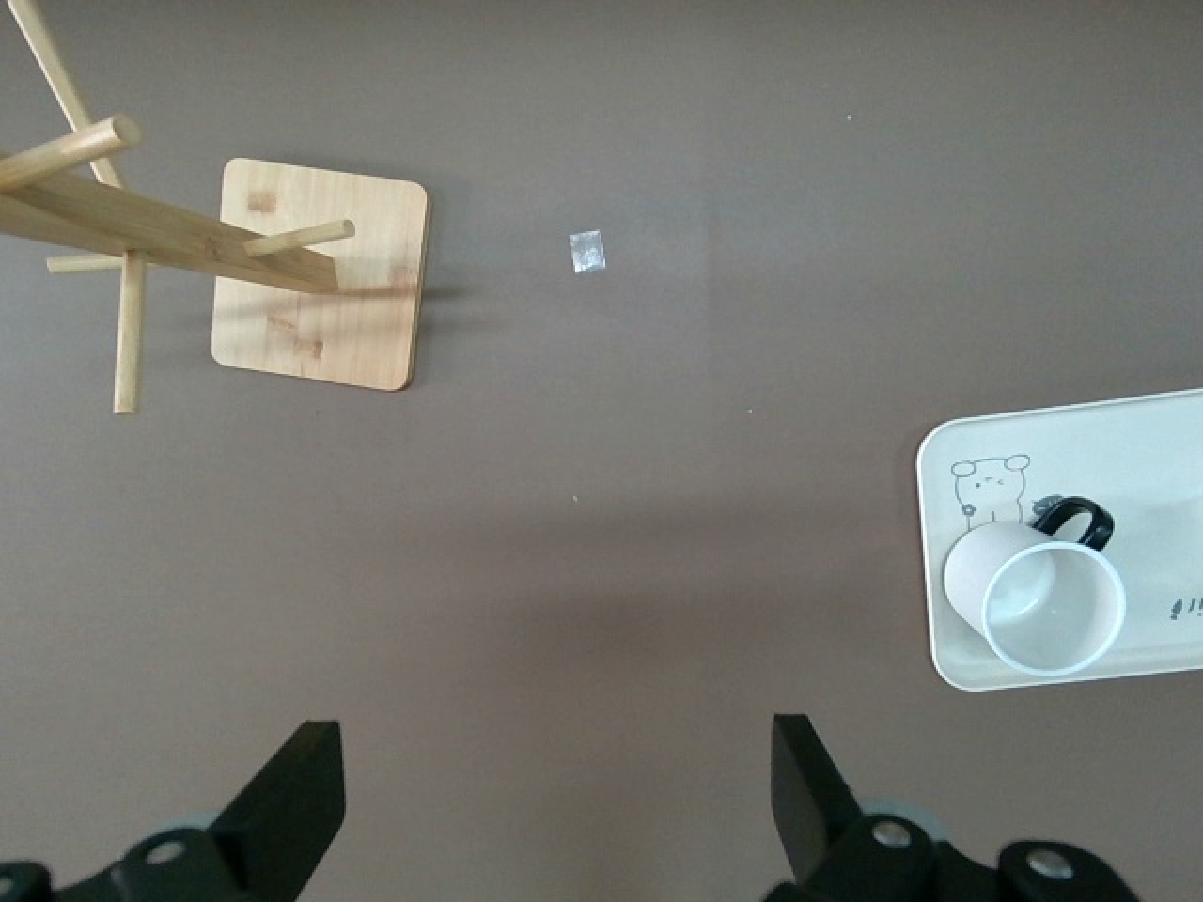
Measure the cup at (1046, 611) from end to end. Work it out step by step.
True size ≈ 10.6 cm
Endpoints: (1018, 523), (1067, 674)
Size in the image = sqrt((1067 - 1018)^2 + (674 - 523)^2) = 159 px
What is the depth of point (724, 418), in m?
0.56
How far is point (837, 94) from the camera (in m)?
0.53
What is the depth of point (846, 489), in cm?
56.6
